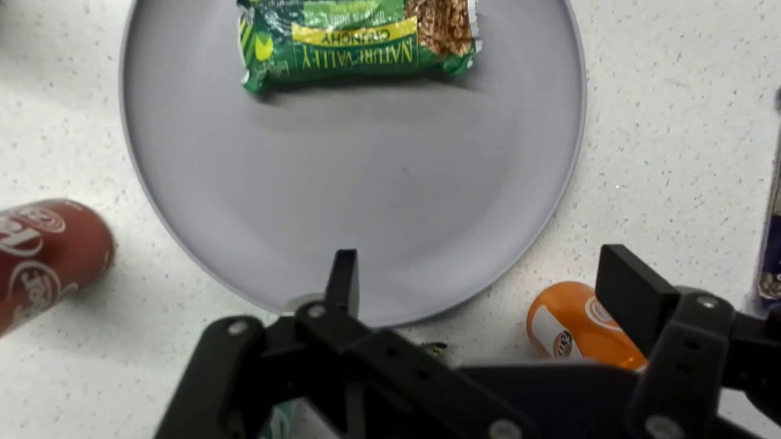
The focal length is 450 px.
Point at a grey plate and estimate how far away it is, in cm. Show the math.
Pixel: (379, 177)
Edge pixels: (132, 163), (576, 163)
Size in the image = 576 - 132 = 444 px
True size ≈ 26.0 cm
Depth = focal length * true size / size in the image = 450 * 26.0 / 444 = 26.4 cm
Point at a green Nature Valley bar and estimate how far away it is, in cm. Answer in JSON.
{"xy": [360, 45], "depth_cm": 23.7}
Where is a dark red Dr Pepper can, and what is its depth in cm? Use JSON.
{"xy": [52, 256], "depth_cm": 22.2}
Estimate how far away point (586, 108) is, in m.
0.283
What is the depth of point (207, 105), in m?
0.261
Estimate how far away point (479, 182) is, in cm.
28.2
